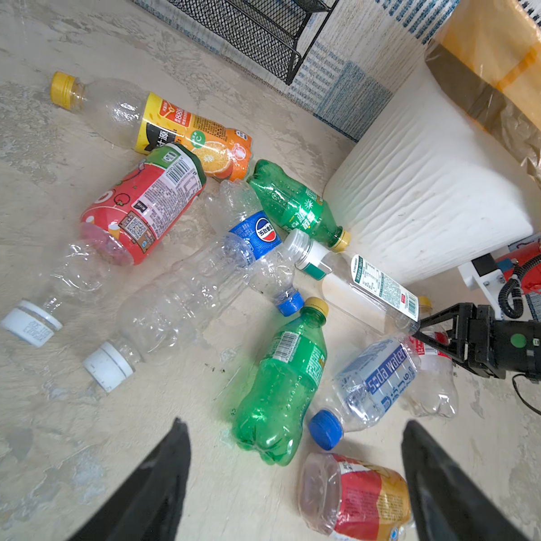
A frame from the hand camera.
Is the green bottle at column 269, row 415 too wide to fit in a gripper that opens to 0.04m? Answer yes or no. Yes.
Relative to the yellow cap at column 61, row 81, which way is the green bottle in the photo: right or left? Right.
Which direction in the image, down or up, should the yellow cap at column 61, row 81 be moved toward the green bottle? Down.
